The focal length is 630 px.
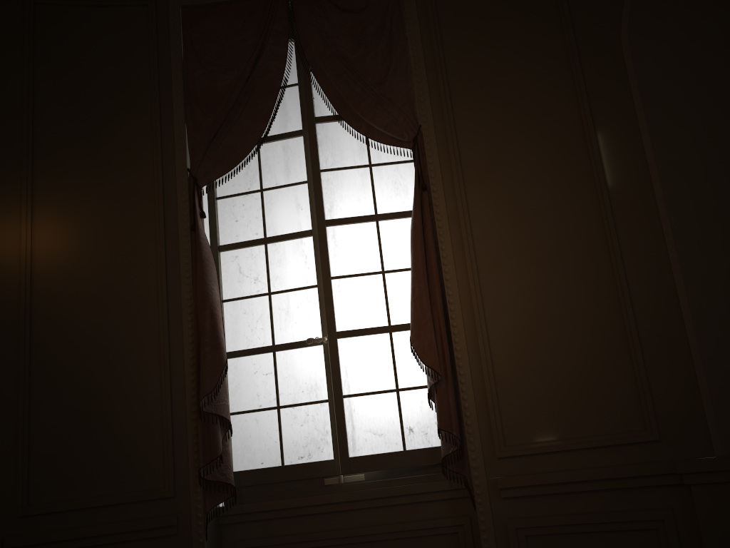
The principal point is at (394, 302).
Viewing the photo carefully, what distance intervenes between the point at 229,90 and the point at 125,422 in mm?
1852

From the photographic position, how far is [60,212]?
3.32 metres

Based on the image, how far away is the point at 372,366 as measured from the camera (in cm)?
326

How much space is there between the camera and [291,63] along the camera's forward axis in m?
3.81

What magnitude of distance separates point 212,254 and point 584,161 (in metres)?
1.92

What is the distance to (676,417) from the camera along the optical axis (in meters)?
2.52

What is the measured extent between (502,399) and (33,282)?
7.89 ft

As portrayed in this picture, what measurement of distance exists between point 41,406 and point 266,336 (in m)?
1.13

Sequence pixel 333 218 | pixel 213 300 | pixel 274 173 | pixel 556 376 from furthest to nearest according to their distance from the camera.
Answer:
pixel 274 173, pixel 333 218, pixel 213 300, pixel 556 376

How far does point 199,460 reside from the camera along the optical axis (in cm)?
301

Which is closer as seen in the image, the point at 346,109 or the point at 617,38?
the point at 617,38

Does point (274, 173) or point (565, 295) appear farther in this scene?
point (274, 173)

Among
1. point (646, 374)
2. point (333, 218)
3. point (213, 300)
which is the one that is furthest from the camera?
point (333, 218)

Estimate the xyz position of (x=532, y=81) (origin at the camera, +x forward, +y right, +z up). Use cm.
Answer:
(306, 67, 107)

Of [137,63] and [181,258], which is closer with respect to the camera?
[181,258]

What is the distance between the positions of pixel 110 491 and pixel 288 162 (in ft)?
6.50

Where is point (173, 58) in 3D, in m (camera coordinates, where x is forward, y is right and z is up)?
(3.62, -1.26, 1.40)

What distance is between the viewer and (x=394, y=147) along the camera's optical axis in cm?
355

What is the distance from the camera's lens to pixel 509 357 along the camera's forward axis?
115 inches

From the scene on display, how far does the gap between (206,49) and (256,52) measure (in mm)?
313

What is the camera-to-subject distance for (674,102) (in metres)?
2.89

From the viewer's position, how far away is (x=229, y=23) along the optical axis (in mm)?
3627

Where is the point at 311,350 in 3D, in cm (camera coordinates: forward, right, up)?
(341, -44, -26)
